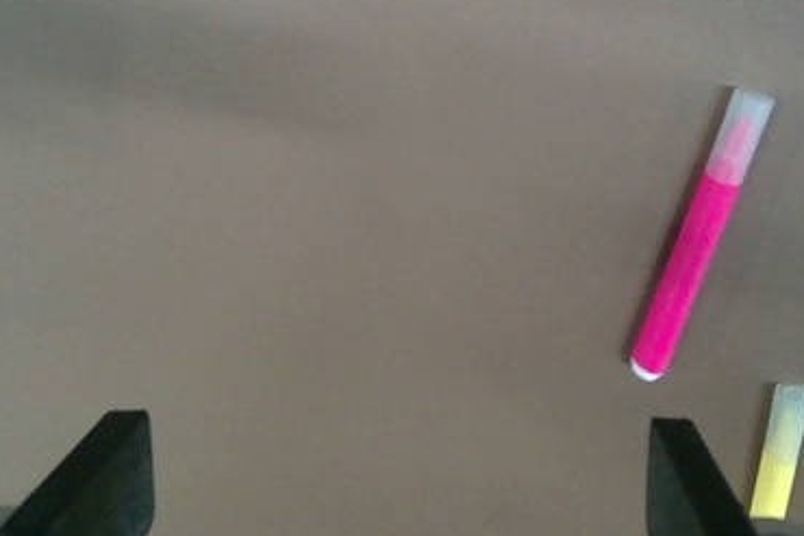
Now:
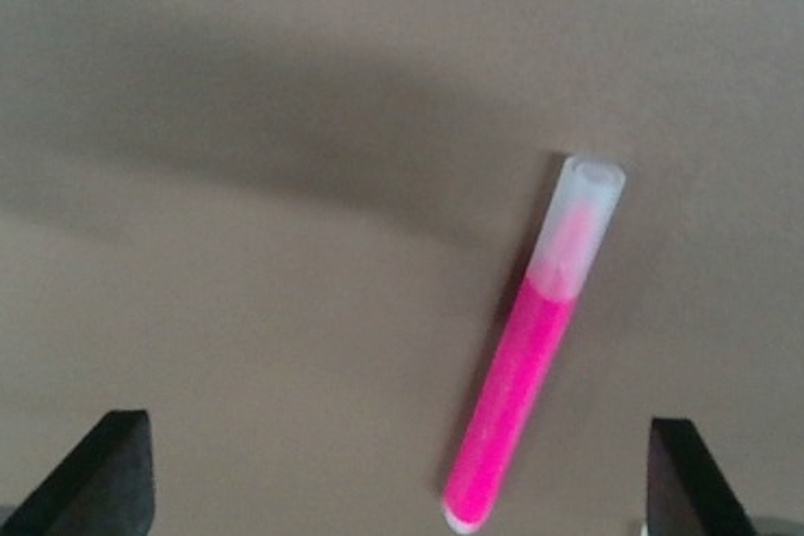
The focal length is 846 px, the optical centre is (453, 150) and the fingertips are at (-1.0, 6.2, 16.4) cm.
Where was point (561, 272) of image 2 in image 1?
[731, 164]
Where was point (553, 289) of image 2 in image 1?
[725, 177]
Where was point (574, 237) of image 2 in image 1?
[740, 140]
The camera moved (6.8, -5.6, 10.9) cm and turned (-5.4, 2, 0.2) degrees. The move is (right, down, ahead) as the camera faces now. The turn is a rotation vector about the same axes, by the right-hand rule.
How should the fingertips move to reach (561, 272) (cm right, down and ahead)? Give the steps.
In image 1: (731, 164)
Lens distortion: small
With the camera's turn undone = (731, 164) rotated by (5.4, -2, -0.2) degrees = (699, 83)
Shift in y = 83 − 272 = -189 px
Pixels from centre = 83 − 150 = -67 px
Depth = (focal length × move down − pixels from centre × move ahead) ÷ shift = (846 × (-5.6) − (-67) × 10.9) ÷ (-189) = (-4737.6 − (-730.3)) ÷ (-189) = -4007.3 ÷ (-189) = 21.2 cm
Right of the camera = (x − centre x) × depth ÷ focal length = (561 − 453) × 21.2 ÷ 846 = 2.7 cm
Down from the camera = (y − centre y) × depth ÷ focal length = (272 − 150) × 21.2 ÷ 846 = 3.1 cm
Offset = (right, down, depth) − fingertips = (2.7, 3.1, 21.2) − (-1.0, 6.2, 16.4) = (3.7, -3.1, 4.8) cm
If I closed now, would that point be between the fingertips? no
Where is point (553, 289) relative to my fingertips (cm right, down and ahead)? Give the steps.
In image 1: (725, 177)
Lens distortion: small
With the camera's turn undone = (725, 177) rotated by (5.4, -2, -0.2) degrees = (693, 96)
Shift in y = 96 − 289 = -193 px
Pixels from centre = 96 − 150 = -54 px
Depth = (focal length × move down − pixels from centre × move ahead) ÷ shift = (846 × (-5.6) − (-54) × 10.9) ÷ (-193) = (-4737.6 − (-588.6)) ÷ (-193) = -4149 ÷ (-193) = 21.5 cm
Right of the camera = (x − centre x) × depth ÷ focal length = (553 − 453) × 21.5 ÷ 846 = 2.5 cm
Down from the camera = (y − centre y) × depth ÷ focal length = (289 − 150) × 21.5 ÷ 846 = 3.5 cm
Offset = (right, down, depth) − fingertips = (2.5, 3.5, 21.5) − (-1.0, 6.2, 16.4) = (3.5, -2.7, 5.1) cm
If I closed now, would that point be between the fingertips? no
